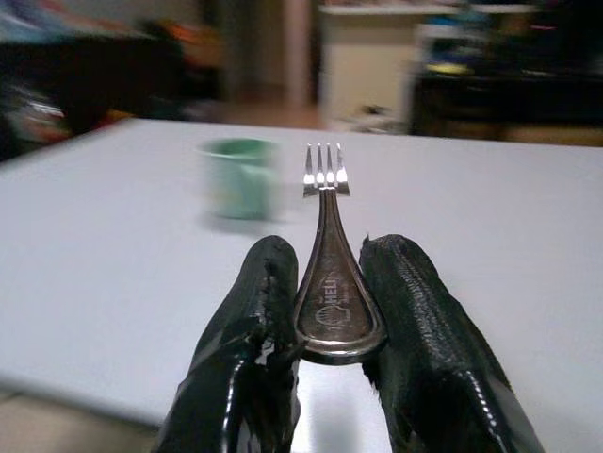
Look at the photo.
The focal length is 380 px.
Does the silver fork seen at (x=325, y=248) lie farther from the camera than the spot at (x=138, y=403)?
no

